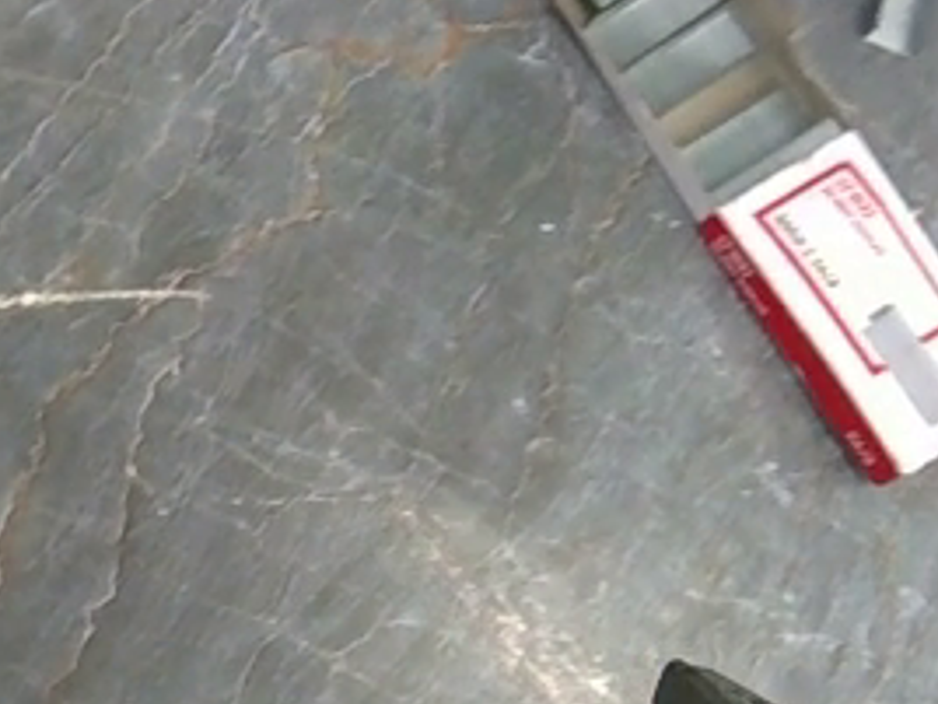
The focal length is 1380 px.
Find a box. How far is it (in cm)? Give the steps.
Location: (684, 22)
Edge pixels: (701, 229), (852, 134)
Span in the image = √((852 − 701)² + (229 − 134)²) = 178 px
True span ≈ 4.0 cm
Distance = focal length × true span / span in the image = 1380 × 4.0 / 178 = 31.0 cm
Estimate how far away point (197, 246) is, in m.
0.28
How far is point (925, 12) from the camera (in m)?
0.32
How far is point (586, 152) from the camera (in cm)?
29.8
